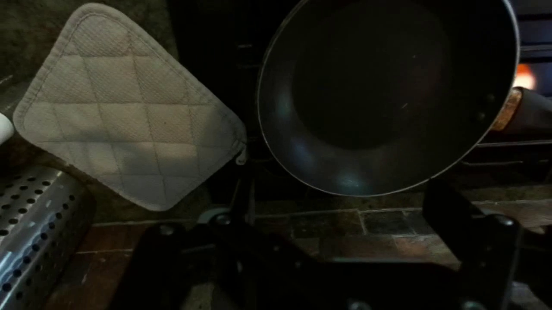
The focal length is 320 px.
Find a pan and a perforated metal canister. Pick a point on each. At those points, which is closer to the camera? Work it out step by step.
Pan: at (388, 86), depth ≈ 28.1 cm
Perforated metal canister: at (38, 228), depth ≈ 34.7 cm
Comparison: 28.1 < 34.7
Answer: pan
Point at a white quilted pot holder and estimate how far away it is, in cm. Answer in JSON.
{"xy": [129, 116], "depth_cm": 34.7}
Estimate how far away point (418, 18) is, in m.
0.24
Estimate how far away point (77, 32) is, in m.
0.30
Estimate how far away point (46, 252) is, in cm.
34.9
